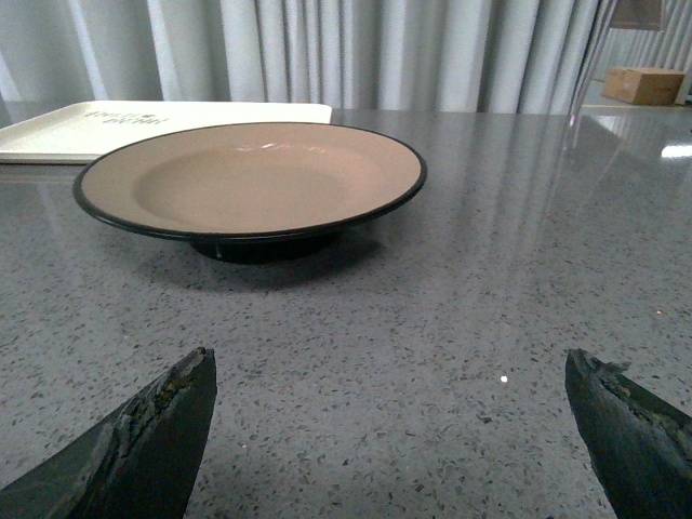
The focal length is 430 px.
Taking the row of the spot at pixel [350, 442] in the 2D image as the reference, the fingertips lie above it.
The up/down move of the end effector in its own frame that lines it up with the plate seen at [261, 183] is 0.046 meters down.
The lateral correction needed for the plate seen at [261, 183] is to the left.
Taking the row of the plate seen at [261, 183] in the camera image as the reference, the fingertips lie below it.
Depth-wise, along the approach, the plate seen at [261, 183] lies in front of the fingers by 0.254 meters.
